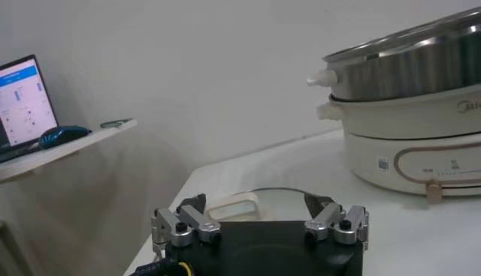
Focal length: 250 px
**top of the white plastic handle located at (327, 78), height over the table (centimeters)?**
19.5 cm

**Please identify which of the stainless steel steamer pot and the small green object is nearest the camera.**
the stainless steel steamer pot

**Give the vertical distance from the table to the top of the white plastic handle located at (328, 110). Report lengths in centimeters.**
13.7 cm

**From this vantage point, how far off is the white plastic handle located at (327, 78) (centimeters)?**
39.6 cm

